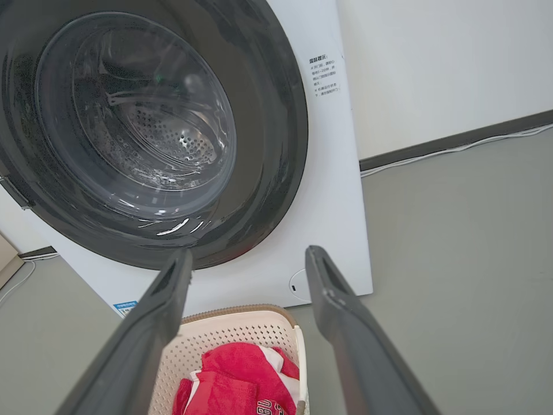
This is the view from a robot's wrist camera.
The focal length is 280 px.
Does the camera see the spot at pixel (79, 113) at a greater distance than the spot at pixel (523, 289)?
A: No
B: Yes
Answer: A
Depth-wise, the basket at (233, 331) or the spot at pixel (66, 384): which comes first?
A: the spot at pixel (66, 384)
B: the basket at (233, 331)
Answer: B
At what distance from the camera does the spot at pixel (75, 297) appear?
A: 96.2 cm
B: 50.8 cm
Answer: A
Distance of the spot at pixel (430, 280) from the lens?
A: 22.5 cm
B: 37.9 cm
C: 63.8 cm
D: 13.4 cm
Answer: C
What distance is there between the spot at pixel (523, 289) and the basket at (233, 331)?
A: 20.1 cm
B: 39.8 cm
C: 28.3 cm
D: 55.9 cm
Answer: D
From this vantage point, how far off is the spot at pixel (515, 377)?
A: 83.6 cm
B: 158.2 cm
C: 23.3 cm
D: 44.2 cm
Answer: D
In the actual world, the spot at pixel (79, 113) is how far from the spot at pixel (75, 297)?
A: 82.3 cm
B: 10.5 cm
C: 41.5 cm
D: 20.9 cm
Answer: A
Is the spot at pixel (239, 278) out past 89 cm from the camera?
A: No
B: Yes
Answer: A
